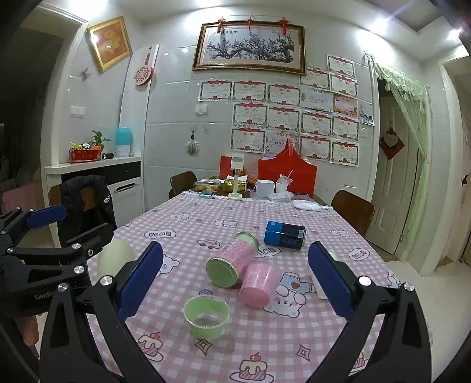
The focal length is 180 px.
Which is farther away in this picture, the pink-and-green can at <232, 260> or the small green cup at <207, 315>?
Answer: pink-and-green can
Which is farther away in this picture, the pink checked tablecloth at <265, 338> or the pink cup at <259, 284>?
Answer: pink cup
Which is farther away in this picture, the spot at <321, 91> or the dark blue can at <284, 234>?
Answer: spot at <321, 91>
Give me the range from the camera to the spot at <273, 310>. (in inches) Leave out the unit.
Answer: 10.3
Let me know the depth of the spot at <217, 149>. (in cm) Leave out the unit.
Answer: 143.8
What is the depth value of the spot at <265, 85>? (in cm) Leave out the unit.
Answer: 126.9
